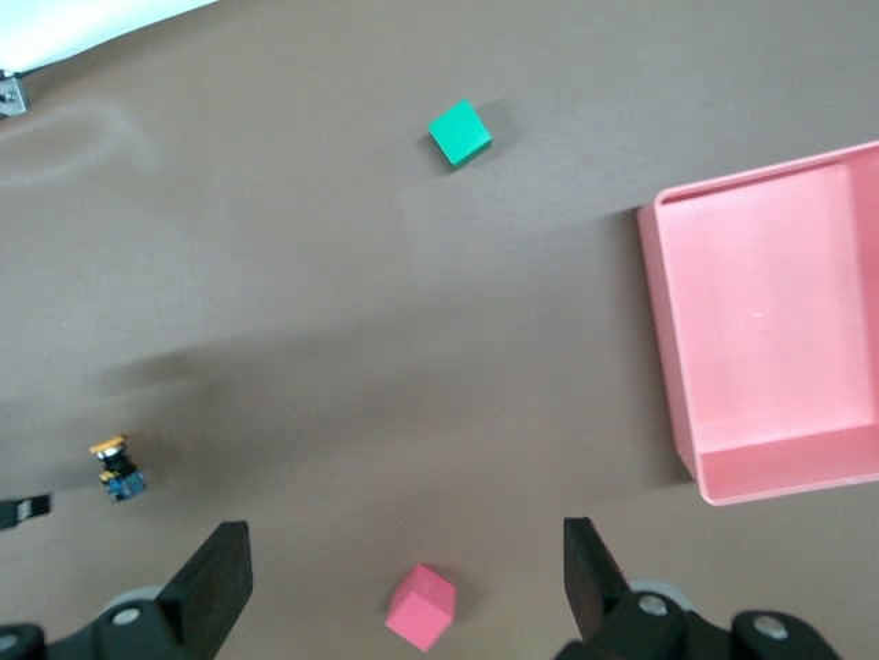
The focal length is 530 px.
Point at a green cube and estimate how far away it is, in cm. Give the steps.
Pixel: (459, 131)
Endpoints: (446, 112), (475, 155)
Size in pixels = √((475 - 446)² + (155 - 112)²) = 52 px
Actual size ≈ 5.3 cm
Distance = focal length × actual size / size in pixels = 530 × 5.3 / 52 = 54.0 cm
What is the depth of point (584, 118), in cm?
57.8
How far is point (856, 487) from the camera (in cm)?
62.5
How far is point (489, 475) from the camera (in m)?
0.664
